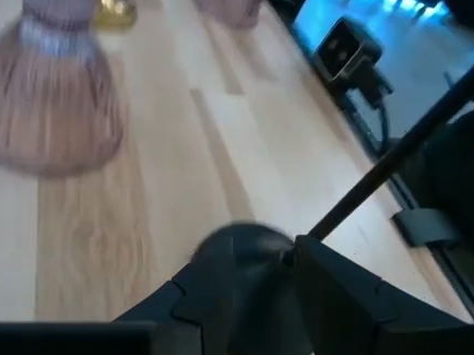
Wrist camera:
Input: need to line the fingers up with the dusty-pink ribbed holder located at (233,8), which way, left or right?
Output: left
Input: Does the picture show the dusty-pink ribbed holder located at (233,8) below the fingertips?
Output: no
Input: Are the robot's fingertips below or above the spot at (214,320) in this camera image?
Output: above
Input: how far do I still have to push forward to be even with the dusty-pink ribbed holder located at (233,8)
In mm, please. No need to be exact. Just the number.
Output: 284
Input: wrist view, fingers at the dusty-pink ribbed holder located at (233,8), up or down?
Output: up
